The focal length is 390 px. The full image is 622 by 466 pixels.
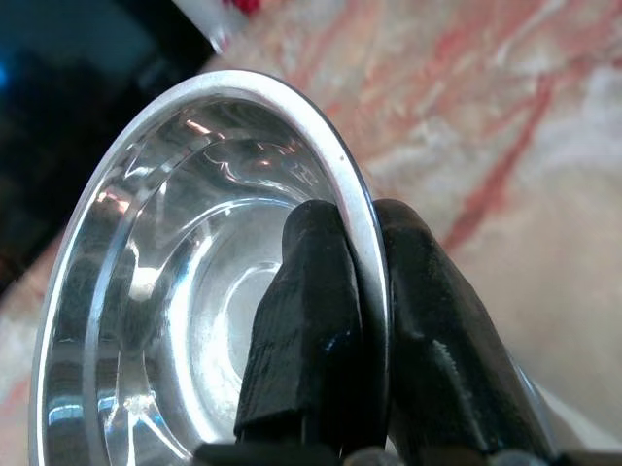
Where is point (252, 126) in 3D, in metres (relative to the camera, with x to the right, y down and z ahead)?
(-0.017, -0.031, 0.116)

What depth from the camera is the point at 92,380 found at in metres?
0.150

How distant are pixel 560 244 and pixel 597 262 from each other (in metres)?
0.018

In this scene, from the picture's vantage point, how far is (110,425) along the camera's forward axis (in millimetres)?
144

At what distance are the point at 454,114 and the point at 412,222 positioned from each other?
9.91 inches

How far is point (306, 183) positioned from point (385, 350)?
0.070 metres

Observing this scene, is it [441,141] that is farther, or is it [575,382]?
[441,141]

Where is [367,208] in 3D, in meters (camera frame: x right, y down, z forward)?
(0.011, -0.004, 0.072)

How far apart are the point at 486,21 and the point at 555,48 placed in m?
0.083

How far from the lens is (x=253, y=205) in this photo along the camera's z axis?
14.5 centimetres

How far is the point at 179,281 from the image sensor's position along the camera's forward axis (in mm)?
158

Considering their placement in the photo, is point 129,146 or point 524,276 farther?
point 524,276

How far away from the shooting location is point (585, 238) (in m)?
0.189

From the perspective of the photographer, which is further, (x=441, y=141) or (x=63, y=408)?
(x=441, y=141)

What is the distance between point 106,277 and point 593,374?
0.199 m

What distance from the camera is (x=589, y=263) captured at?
18.1 centimetres

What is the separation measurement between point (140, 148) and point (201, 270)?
51 millimetres

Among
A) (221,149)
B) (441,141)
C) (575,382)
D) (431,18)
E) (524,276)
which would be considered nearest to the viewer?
(221,149)

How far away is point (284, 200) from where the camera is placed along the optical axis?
0.136 meters

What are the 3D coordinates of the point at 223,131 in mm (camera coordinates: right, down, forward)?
(-27, -32, 126)

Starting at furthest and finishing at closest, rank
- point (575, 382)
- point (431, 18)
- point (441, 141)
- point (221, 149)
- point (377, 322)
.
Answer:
point (431, 18), point (441, 141), point (575, 382), point (221, 149), point (377, 322)

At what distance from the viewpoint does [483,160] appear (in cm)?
25.2

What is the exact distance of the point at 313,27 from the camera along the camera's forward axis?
61.3 cm
